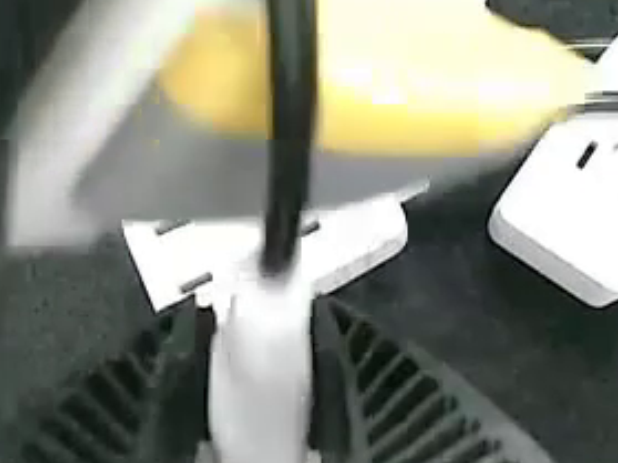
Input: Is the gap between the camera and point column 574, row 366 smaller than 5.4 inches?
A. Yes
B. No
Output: B. No
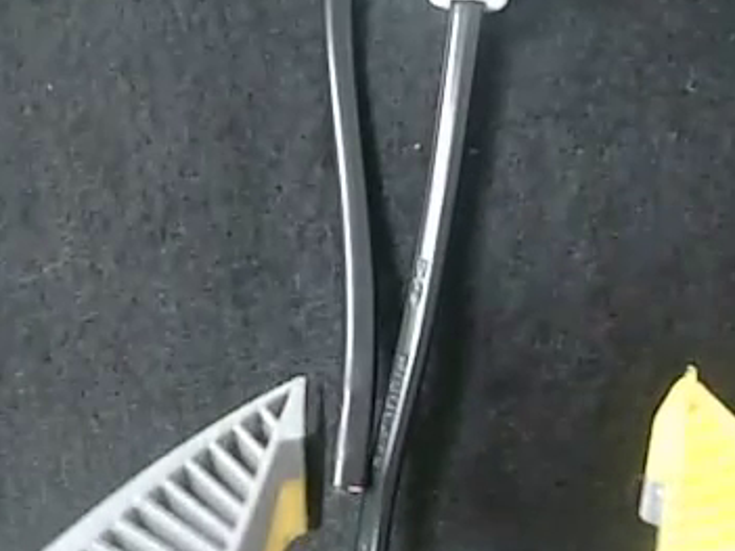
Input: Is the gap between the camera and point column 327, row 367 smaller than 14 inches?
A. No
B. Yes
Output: B. Yes
